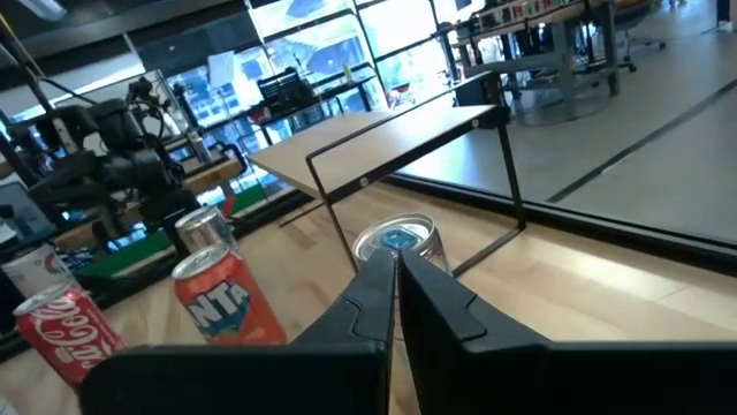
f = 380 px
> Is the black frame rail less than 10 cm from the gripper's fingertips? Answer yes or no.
No.
